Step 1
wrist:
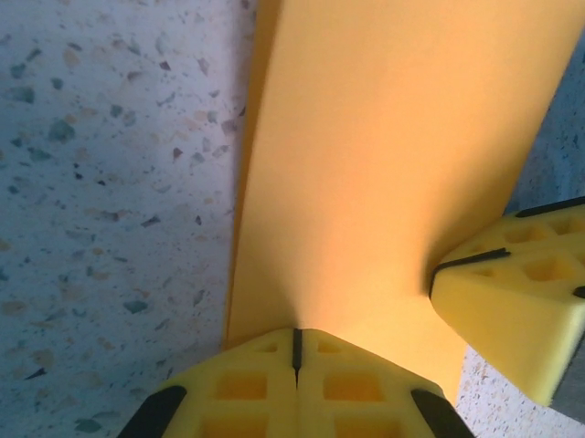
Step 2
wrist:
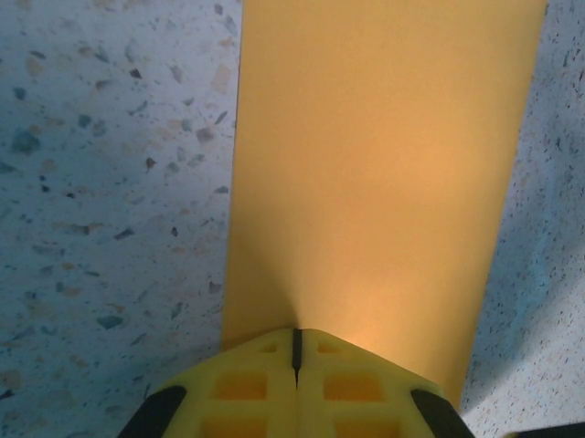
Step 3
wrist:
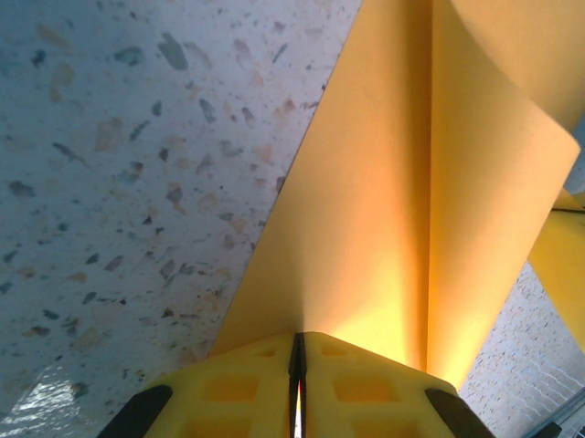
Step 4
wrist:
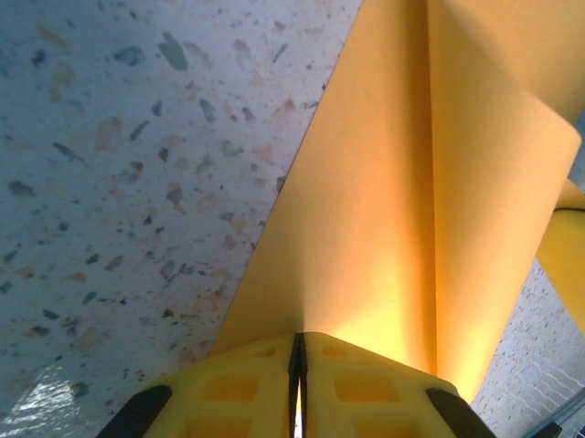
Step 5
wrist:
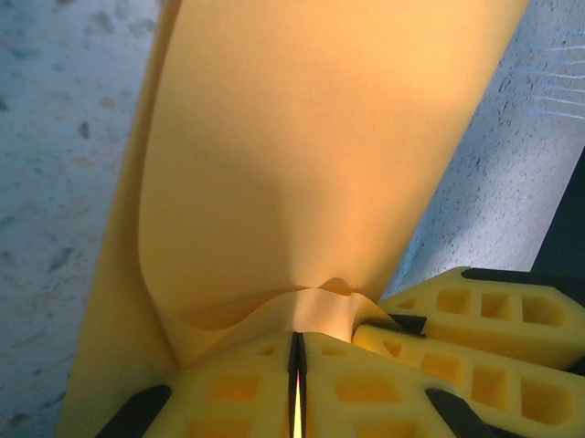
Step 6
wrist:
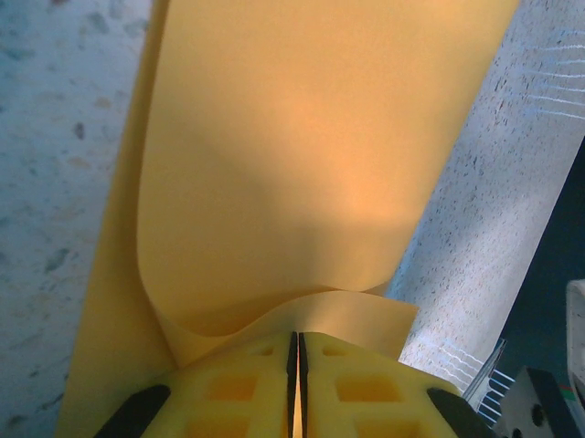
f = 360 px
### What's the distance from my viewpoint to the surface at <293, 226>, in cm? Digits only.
7.9

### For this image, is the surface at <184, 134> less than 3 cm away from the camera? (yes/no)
No.

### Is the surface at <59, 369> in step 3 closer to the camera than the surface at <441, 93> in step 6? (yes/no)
Yes.

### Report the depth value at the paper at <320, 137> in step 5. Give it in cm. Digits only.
7.5

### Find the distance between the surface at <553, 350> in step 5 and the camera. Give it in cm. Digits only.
9.3

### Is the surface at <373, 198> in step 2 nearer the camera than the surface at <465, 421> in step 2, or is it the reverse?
surface at <373, 198> in step 2

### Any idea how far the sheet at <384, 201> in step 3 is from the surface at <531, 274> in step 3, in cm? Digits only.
12.6

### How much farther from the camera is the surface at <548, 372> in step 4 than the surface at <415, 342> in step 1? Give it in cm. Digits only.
15.8

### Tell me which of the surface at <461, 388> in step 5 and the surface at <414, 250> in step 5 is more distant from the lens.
surface at <414, 250> in step 5

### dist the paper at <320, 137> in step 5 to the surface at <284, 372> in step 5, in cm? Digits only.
4.8

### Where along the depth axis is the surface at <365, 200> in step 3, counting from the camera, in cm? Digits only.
8.3

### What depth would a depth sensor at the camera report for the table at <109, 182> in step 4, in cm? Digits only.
5.3

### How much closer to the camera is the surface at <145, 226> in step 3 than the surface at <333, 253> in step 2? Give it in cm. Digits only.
3.5

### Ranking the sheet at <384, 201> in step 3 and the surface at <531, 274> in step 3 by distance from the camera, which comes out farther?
surface at <531, 274> in step 3

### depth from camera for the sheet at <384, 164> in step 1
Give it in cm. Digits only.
9.2

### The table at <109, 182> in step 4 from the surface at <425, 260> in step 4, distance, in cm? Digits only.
8.8

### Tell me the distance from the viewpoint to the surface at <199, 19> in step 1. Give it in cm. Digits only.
6.5

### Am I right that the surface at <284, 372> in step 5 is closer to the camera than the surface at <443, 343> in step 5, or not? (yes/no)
Yes.

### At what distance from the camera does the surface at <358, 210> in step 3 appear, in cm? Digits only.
8.4

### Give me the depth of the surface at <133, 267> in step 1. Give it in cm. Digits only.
6.9

